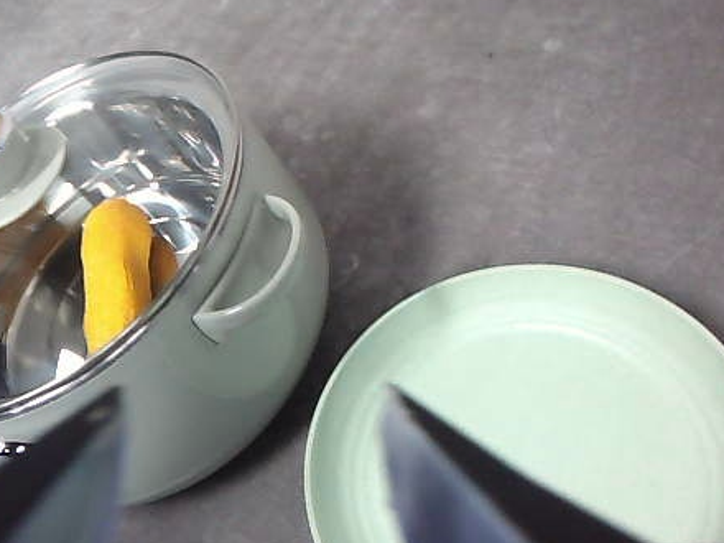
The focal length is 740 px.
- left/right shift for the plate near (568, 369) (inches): 6.0 to the right
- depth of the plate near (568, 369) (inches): 14.3
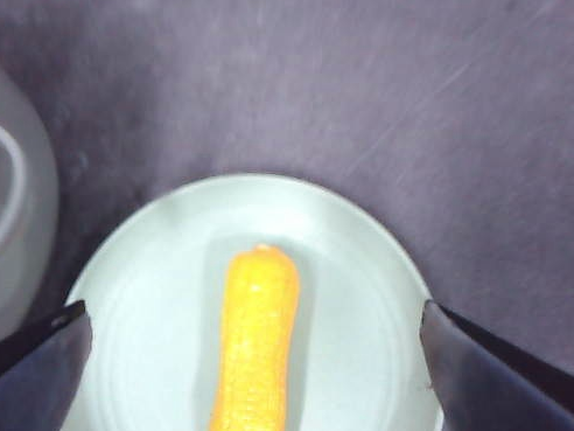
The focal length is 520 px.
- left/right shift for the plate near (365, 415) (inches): 2.3 to the right
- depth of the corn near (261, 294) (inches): 10.3
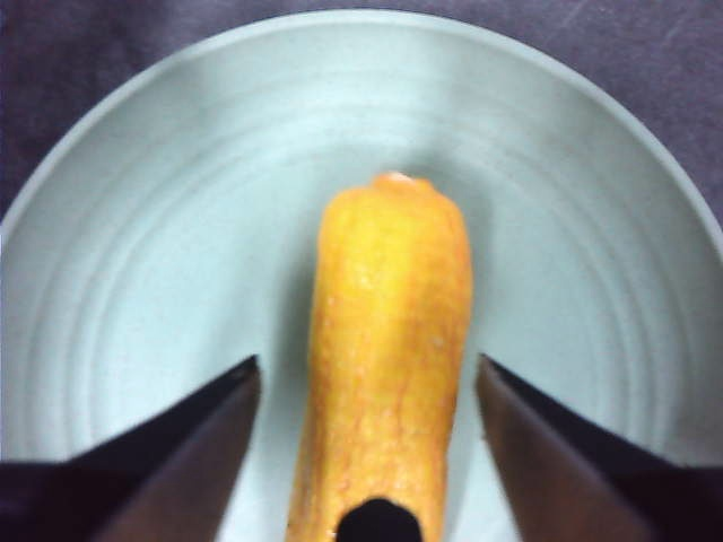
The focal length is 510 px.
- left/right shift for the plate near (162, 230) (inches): 2.4 to the left
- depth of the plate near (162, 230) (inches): 5.8
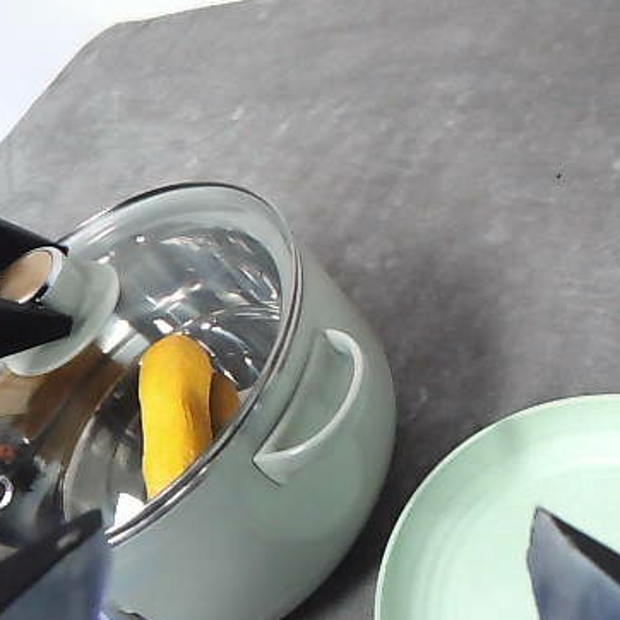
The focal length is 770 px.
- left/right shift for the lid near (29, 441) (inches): 7.1 to the left
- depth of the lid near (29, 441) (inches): 19.1
